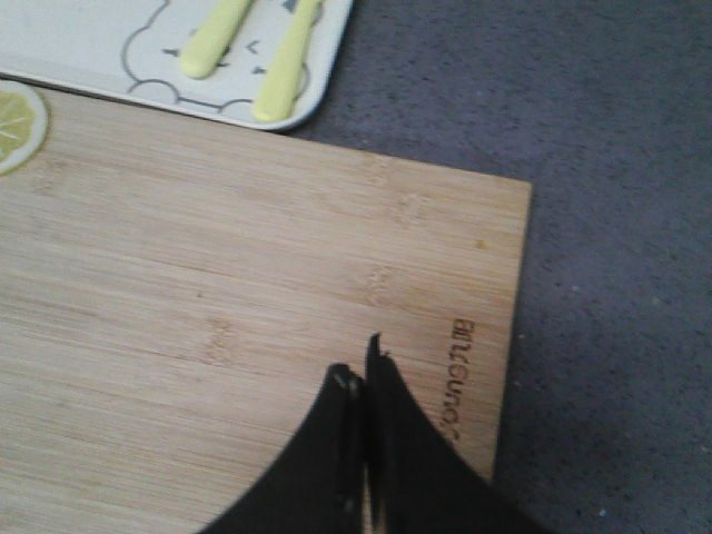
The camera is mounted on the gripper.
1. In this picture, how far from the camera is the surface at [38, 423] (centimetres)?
25.6 cm
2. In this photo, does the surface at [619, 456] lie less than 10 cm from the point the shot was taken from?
No
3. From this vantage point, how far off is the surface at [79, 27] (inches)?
13.3 in
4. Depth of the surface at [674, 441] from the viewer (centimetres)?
27.6 cm
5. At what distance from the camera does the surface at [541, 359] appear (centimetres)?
28.7 cm
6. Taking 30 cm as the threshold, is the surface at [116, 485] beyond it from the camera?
No
